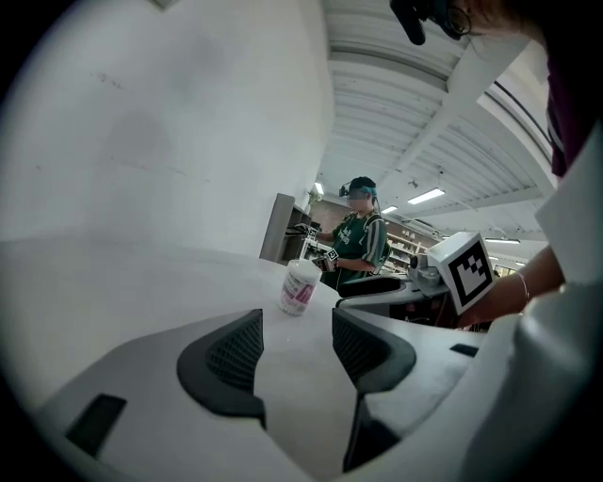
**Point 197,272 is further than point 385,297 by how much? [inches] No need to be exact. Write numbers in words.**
Four inches

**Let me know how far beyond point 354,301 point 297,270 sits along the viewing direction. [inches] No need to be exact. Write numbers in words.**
Two inches

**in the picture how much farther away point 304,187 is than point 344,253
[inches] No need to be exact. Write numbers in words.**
Eighteen inches

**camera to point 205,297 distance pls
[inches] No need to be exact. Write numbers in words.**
Seven inches

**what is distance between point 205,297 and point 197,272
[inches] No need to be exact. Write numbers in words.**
Three inches

